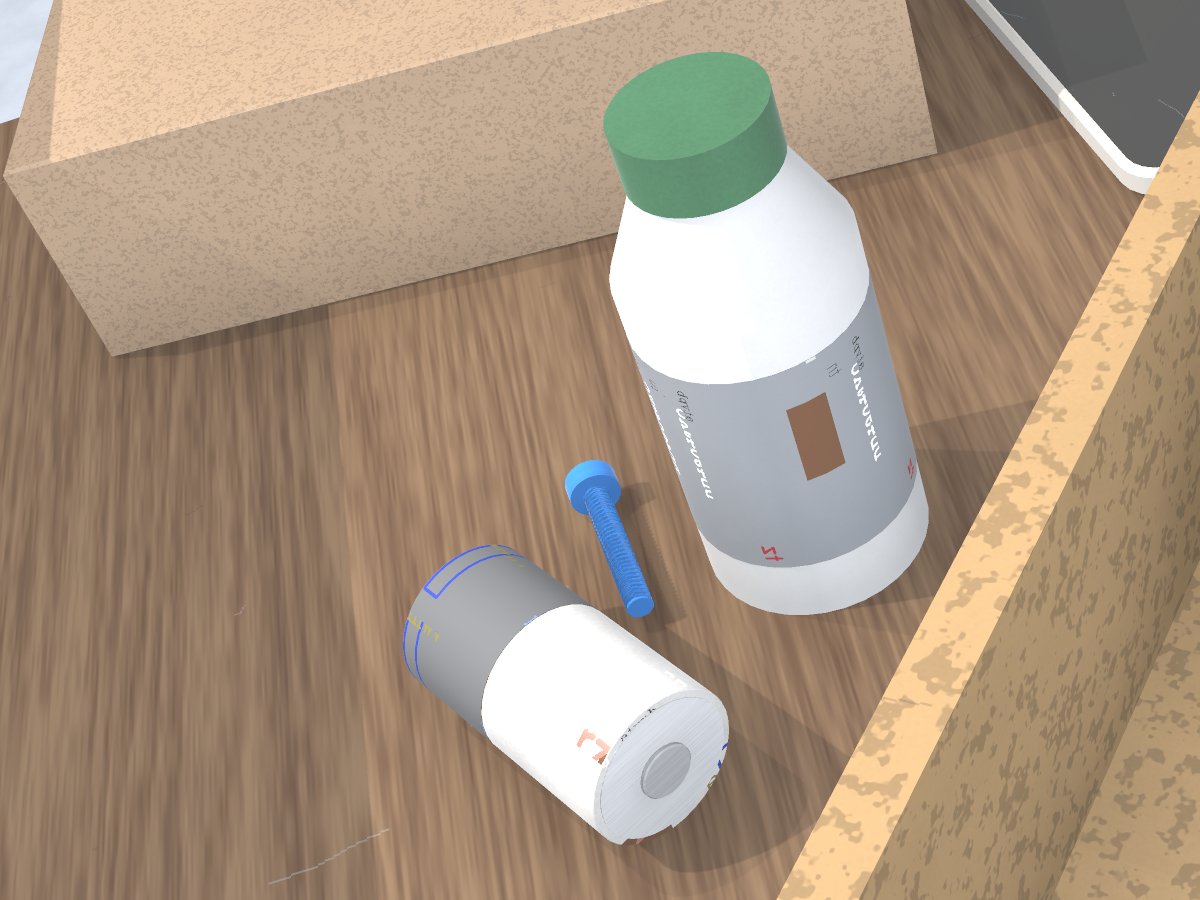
Operator: What's the spatial distance between the bottle at pixel (x=760, y=342) and the bolt at pixel (x=599, y=502), in cm? Answer in JSON.
Robot: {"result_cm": 8.9}
Operator: Is the point at (x=711, y=735) farther from the camera than the bolt at pixel (x=599, y=502)? Answer in JSON.
Robot: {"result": false}
Operator: Please compute the straight-line distance between the battery at pixel (x=566, y=693) and the point at (x=342, y=378). Answer in cm. Answer in JSON.
Robot: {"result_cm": 15.9}
Operator: Depth check: which is nearer the camera, the battery at pixel (x=566, y=693) or the point at (x=116, y=471)? Answer in JSON.
Robot: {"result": "battery at pixel (x=566, y=693)"}
